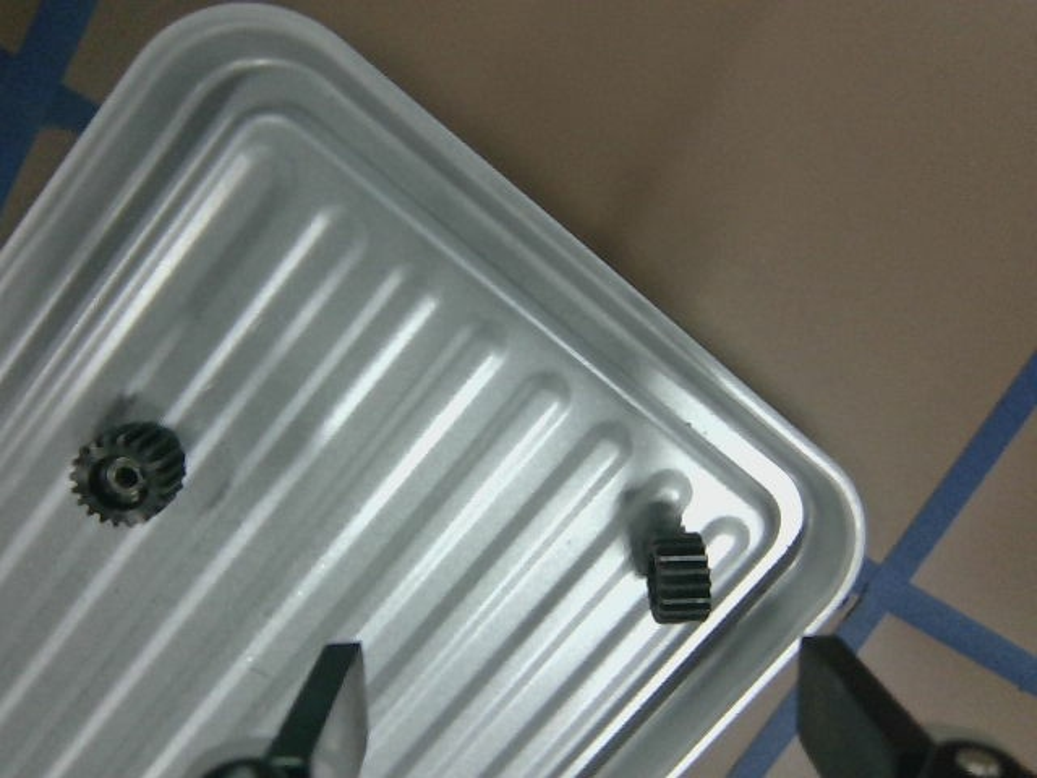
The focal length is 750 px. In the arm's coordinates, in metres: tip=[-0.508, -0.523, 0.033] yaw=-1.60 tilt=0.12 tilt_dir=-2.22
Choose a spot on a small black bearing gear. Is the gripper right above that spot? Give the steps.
Small black bearing gear: pixel (127, 474)
Going straight down, the gripper lands at: (540, 542)
Gap right in the image ≈ -0.113 m
Gap up in the image ≈ 0.029 m
Image right, in the arm's axes = (cos(yaw), sin(yaw)) = (cos(-1.60), sin(-1.60)) = (-0.029, -1.000)
Image up, in the arm's axes = (-sin(yaw), cos(yaw)) = (1.000, -0.029)
Move = gap right × image right + gap up × image up = -0.113 × (-0.029, -1.000) + 0.029 × (1.000, -0.029) = (0.032, 0.112) m
Target = tip + move = (-0.508, -0.523) + (0.032, 0.112) = (-0.476, -0.411) m
Distance to move = √(0.032² + 0.112²) = 0.116 m
Lined up (within 0.02 m)? 0.116 ≥ 0.02, so no
